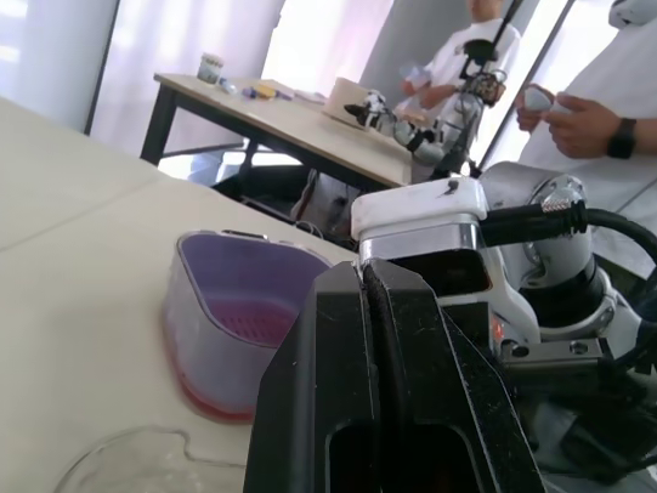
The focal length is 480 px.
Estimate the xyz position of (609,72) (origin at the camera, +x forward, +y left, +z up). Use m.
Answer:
(0.941, -0.554, 0.345)

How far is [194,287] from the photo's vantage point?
313 millimetres

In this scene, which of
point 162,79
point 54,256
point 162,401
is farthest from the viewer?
point 162,79

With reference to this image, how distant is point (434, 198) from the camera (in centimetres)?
15.1

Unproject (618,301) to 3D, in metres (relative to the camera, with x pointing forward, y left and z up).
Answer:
(0.305, -0.184, -0.035)

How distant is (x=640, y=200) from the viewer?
91.7 cm

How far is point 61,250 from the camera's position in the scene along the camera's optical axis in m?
0.416

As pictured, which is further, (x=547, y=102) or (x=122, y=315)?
(x=547, y=102)

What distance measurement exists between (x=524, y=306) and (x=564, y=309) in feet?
0.430

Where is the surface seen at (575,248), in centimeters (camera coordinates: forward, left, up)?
(27.5, -14.1, -0.1)

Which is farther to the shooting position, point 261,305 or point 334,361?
point 261,305

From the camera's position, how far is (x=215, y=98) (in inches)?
51.69

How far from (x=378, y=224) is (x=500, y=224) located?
0.038 meters

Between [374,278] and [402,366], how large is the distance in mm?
21

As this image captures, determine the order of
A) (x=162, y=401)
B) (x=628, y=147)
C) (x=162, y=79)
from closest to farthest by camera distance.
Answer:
(x=162, y=401)
(x=628, y=147)
(x=162, y=79)

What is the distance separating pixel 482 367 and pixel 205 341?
25.4 cm

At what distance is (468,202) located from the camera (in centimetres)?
14.5

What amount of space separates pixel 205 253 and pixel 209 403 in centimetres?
13.5

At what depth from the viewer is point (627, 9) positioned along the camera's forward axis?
928 mm

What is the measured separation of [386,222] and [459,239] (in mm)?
24

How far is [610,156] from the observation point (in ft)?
2.840

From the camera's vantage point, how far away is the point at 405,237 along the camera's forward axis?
0.148 meters

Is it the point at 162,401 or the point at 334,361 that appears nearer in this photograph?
the point at 334,361
